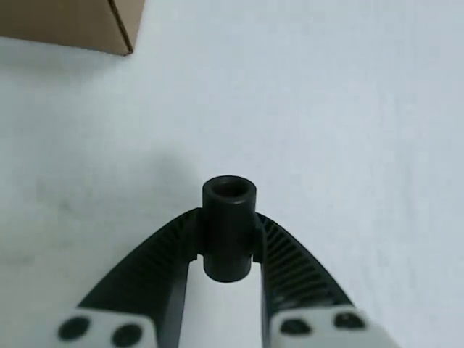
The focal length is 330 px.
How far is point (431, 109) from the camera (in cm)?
19.5
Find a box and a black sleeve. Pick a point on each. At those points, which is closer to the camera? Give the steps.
Box: at (73, 22), depth: about 16.9 cm
Black sleeve: at (228, 228), depth: about 11.9 cm
Comparison: 11.9 < 16.9
Closer: black sleeve
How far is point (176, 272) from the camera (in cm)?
9.7
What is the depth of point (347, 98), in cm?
19.3
